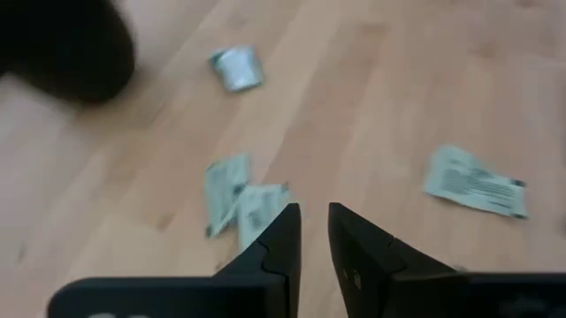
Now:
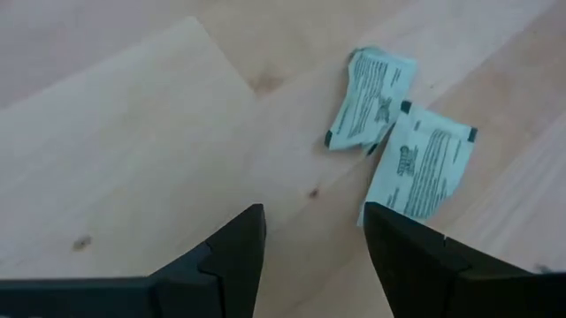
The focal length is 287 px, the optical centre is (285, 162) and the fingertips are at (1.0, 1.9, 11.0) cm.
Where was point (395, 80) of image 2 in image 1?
[236, 172]
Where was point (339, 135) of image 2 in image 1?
[216, 223]
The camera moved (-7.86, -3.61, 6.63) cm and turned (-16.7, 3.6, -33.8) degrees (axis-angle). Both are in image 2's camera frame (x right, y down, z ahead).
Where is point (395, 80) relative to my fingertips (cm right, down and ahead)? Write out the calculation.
Match in image 1: (236, 172)
Lens distortion: small
With the camera's turn undone = (236, 172) rotated by (16.7, -3.6, 33.8) degrees = (243, 54)
Parallax in x = 243 - 395 = -152 px
Pixels from centre = 243 - 285 = -42 px
Depth = (focal length * move right - pixels from centre * move ahead) / parallax = (287 * (-7.86) - (-42) * 6.63) / (-152) = (-2255.82 - (-278.46)) / (-152) = -1977.36 / (-152) = 13.0 cm
Right of the camera = (x - centre x) * depth / focal length = (395 - 285) * 13.0 / 287 = 5.0 cm
Down from the camera = (y - centre y) * depth / focal length = (80 - 162) * 13.0 / 287 = -3.7 cm
From the fingertips = (right, down, depth) - fingertips = (5.0, -3.7, 13.0) - (1.0, 1.9, 11.0) = (4.0, -5.6, 2.0) cm
Between the fingers? no
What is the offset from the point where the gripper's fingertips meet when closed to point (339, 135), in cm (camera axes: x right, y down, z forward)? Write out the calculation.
Match in image 1: (216, 223)
Lens distortion: small
With the camera's turn undone = (216, 223) rotated by (16.7, -3.6, 33.8) degrees = (199, 89)
Parallax in x = 199 - 339 = -140 px
Pixels from centre = 199 - 285 = -86 px
Depth = (focal length * move right - pixels from centre * move ahead) / parallax = (287 * (-7.86) - (-86) * 6.63) / (-140) = (-2255.82 - (-570.18)) / (-140) = -1685.64 / (-140) = 12.0 cm
Right of the camera = (x - centre x) * depth / focal length = (339 - 285) * 12.0 / 287 = 2.3 cm
Down from the camera = (y - centre y) * depth / focal length = (135 - 162) * 12.0 / 287 = -1.1 cm
From the fingertips = (right, down, depth) - fingertips = (2.3, -1.1, 12.0) - (1.0, 1.9, 11.0) = (1.3, -3.0, 1.0) cm
Between the fingers? no
